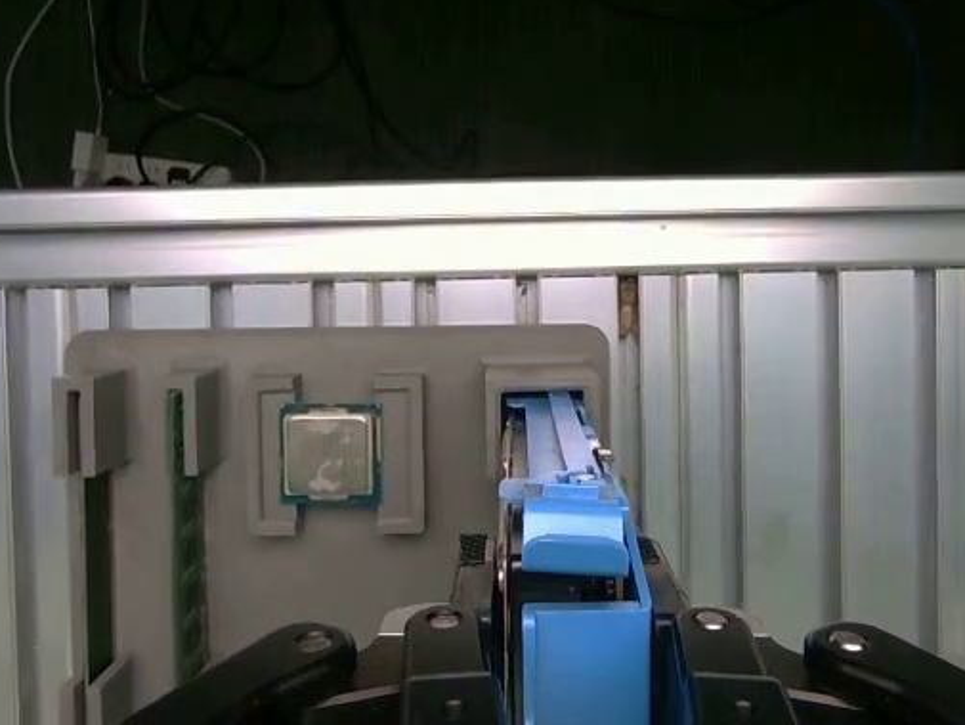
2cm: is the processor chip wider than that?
yes
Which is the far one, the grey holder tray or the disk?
the grey holder tray
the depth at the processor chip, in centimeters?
27.5cm
